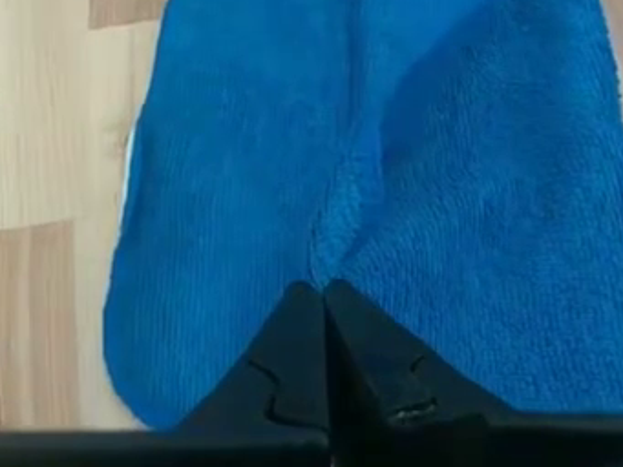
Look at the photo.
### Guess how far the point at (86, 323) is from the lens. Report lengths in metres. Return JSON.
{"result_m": 0.168}

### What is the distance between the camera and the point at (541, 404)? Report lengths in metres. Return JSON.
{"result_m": 0.161}

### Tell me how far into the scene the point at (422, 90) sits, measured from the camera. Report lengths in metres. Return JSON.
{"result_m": 0.194}

